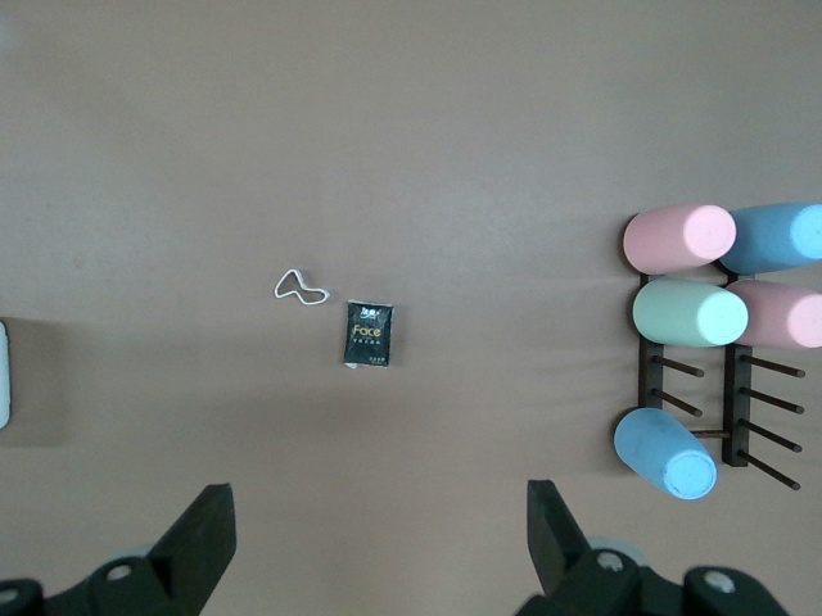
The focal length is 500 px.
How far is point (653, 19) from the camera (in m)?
0.57
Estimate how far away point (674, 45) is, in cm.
57.2
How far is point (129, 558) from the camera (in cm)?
11.0
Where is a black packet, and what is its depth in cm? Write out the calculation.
Pixel: (369, 320)
Opposite edges: (366, 365), (371, 303)
Size in the image = sqrt((371 - 366)^2 + (365 - 303)^2) = 62 px
Actual size: about 7.2 cm
Distance from the camera = focal length * actual size / size in the image = 500 * 7.2 / 62 = 58.1 cm
